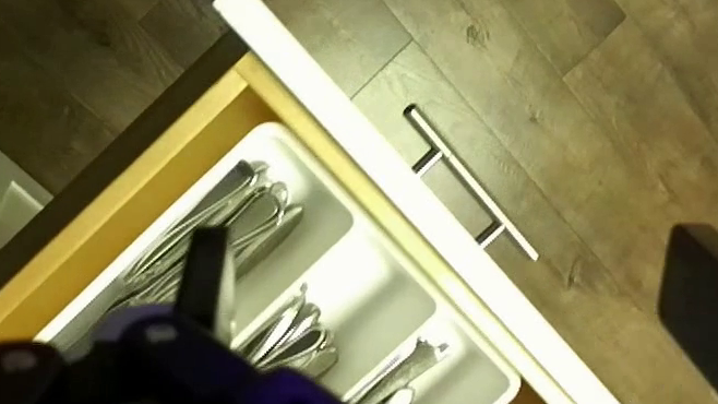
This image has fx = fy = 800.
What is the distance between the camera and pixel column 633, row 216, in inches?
The depth is 58.6 in.
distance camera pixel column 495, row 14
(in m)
About 1.304 m from the camera.
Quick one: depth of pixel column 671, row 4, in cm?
The camera is 138.2 cm from pixel column 671, row 4.
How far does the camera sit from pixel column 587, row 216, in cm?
Around 146.4 cm.
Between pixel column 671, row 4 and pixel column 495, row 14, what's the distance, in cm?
Roughly 31.5 cm.
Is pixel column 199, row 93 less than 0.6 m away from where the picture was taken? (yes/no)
yes
